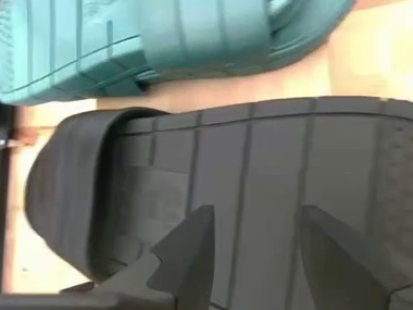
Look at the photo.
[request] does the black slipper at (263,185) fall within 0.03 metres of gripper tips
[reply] no
